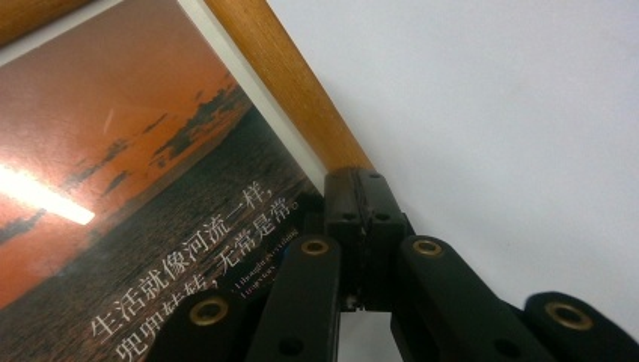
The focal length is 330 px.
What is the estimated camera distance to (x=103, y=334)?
8.5 cm

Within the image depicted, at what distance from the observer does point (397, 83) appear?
16.6cm

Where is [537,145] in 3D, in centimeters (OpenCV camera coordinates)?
(10.4, -1.7, 15.5)

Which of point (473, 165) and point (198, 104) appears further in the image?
point (473, 165)

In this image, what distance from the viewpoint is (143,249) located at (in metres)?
0.092

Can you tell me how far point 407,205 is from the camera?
0.461 ft

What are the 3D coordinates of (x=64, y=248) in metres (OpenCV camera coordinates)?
(-0.069, 0.018, 0.088)

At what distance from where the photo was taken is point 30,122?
91mm

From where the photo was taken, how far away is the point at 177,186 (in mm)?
96

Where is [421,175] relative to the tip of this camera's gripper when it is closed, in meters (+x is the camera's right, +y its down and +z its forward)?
(0.037, -0.009, 0.034)

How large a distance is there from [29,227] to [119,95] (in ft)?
0.141

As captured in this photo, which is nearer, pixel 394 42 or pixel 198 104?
pixel 198 104

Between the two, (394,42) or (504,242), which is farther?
(394,42)

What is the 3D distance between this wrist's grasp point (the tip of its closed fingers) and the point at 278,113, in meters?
0.036

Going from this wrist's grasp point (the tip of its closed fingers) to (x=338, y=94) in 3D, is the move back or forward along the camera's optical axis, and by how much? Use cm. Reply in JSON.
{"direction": "forward", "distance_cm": 4.9}

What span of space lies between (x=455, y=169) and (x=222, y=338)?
0.422 ft

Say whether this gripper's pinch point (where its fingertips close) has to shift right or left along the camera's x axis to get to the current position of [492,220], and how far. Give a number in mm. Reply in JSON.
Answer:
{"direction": "right", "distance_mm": 65}

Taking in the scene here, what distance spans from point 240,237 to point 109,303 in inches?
1.50

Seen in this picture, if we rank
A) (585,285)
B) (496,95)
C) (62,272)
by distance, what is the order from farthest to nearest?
1. (496,95)
2. (585,285)
3. (62,272)

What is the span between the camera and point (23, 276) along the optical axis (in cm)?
8.7

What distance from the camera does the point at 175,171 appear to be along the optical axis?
0.096m

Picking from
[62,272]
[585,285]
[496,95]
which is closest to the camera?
[62,272]

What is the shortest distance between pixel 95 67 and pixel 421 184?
0.413 ft

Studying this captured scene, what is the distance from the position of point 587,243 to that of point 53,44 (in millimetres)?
206

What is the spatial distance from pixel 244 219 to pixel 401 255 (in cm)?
4.9

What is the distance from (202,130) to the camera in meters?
0.099

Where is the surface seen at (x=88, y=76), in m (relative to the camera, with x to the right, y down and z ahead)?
(-0.067, -0.030, 0.094)
